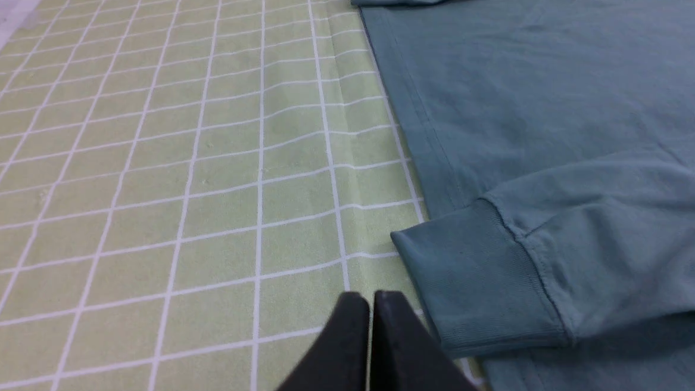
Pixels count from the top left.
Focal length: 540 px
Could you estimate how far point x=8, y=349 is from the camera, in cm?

27.9

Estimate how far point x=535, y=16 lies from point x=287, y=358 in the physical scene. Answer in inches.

14.7

